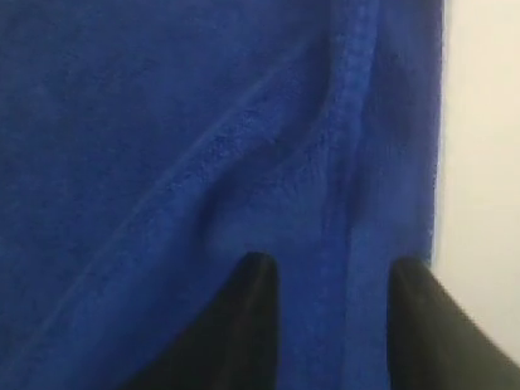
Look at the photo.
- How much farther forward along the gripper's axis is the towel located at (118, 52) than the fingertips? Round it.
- 0.08 metres.
